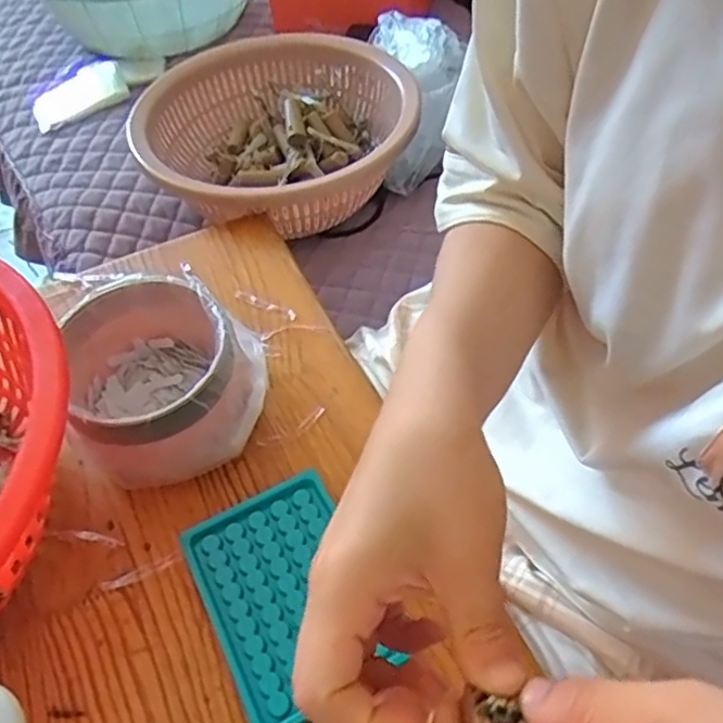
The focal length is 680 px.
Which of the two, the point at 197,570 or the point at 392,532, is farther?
the point at 197,570

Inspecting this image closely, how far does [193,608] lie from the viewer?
41.1 cm

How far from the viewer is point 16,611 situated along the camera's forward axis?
16.15 inches

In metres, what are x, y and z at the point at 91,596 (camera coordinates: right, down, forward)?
(-0.165, 0.144, 0.416)

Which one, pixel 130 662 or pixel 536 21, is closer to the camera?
pixel 536 21

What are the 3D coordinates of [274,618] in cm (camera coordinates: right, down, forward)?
(-5.1, 15.0, 39.7)

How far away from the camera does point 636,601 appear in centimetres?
35.9

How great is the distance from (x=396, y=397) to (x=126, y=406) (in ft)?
0.936

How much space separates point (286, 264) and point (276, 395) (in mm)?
129

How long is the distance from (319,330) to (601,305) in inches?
10.46

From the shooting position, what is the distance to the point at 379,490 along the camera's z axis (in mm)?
232

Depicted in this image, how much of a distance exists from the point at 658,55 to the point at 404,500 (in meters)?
0.182

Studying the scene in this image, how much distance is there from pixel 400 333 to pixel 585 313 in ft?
0.683

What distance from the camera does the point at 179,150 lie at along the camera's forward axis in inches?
29.01

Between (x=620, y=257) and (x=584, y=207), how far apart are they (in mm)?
30

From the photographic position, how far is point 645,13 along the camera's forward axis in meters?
0.245

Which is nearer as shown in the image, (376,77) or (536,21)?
(536,21)

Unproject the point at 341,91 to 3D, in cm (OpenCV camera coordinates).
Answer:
(-2.2, -30.0, 75.7)

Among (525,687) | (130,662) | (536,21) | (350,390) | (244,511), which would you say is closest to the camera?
(525,687)

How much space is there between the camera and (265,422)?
1.569 feet

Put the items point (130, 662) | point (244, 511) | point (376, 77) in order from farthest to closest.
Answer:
1. point (376, 77)
2. point (244, 511)
3. point (130, 662)

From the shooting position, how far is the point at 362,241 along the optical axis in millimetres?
724

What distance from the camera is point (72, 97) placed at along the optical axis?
2.832ft
